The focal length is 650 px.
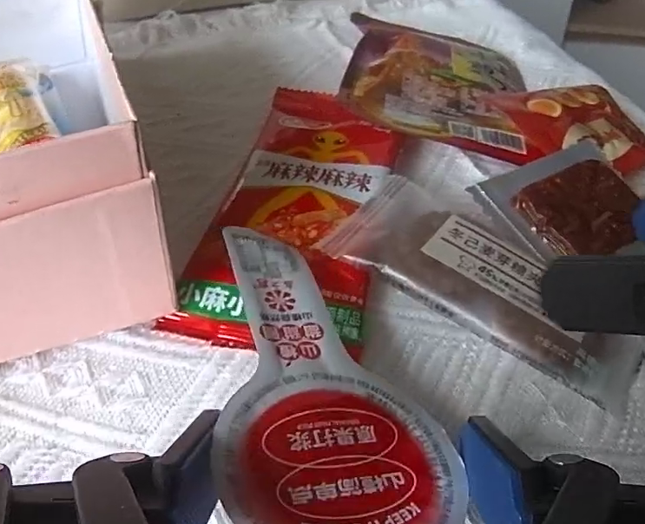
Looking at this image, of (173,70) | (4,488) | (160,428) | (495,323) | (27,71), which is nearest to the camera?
(4,488)

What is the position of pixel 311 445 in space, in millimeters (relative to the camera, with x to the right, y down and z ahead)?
(-2, 39, 133)

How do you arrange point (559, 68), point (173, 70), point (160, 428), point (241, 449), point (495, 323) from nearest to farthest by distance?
point (241, 449)
point (160, 428)
point (495, 323)
point (173, 70)
point (559, 68)

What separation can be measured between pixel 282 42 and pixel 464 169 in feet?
0.47

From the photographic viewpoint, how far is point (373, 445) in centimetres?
13.3

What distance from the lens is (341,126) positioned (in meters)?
0.26

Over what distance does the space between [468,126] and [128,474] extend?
22.2cm

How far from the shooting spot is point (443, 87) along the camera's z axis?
0.29 metres

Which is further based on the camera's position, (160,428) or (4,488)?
(160,428)

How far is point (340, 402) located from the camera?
0.14m

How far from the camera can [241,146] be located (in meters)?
0.27

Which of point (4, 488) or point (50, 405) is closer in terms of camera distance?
point (4, 488)

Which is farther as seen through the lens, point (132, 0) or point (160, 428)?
point (132, 0)

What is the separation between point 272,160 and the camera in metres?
0.24

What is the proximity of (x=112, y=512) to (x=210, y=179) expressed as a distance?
18.3 cm

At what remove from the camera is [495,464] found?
11.2cm

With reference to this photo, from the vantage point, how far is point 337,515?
0.12 metres

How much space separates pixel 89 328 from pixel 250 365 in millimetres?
49

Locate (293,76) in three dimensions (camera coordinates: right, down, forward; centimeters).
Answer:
(-1.5, -9.3, 31.8)

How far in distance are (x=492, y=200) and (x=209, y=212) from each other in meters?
0.10

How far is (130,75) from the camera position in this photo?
0.32m

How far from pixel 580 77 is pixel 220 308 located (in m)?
0.26

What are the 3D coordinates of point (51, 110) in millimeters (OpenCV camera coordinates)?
(-110, -62, 243)
